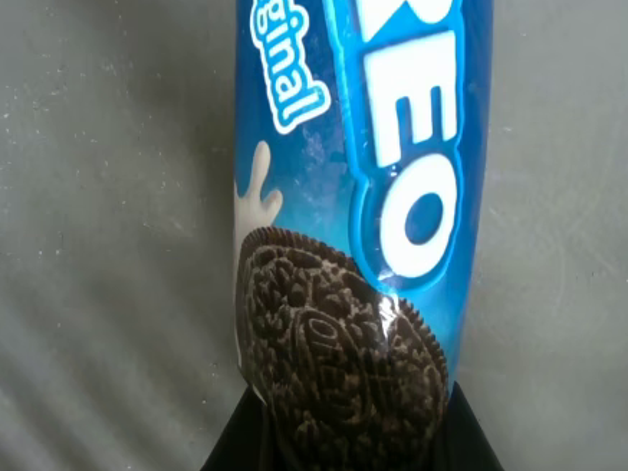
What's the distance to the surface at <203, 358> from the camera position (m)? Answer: 0.115
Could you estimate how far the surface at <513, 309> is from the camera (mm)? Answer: 106
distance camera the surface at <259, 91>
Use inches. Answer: 2.8
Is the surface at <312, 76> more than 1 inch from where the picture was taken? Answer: yes
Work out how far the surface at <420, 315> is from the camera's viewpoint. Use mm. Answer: 67
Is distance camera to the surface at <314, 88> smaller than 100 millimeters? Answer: yes
